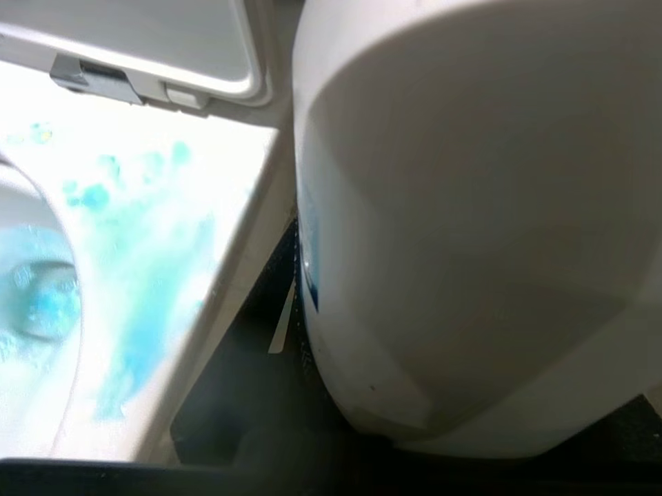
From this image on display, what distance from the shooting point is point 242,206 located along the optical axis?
289 mm

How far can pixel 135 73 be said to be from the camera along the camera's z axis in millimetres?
263

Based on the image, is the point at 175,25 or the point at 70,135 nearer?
the point at 175,25

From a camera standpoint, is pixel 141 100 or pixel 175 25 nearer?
pixel 175 25

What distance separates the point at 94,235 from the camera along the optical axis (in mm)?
281

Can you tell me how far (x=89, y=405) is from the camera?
26.5 centimetres

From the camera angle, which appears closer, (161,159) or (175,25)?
(175,25)

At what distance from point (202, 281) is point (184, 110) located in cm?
11.2

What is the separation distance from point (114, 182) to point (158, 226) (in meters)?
0.040

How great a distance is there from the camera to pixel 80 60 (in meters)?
0.271

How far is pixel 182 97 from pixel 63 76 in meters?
0.077

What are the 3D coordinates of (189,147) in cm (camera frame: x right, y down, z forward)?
(-9.1, -6.4, 29.1)

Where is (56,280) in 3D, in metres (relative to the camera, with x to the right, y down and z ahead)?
(-0.266, 0.032, 0.447)

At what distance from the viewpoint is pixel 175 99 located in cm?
27.9

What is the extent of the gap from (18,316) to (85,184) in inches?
9.01

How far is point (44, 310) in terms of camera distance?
1.439 feet

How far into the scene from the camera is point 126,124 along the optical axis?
29.2 cm

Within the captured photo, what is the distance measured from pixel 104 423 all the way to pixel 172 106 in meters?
0.197

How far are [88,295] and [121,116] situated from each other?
11.5cm

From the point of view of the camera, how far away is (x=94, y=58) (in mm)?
261

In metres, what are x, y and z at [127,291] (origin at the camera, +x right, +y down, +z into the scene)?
(-0.123, 0.027, 0.276)
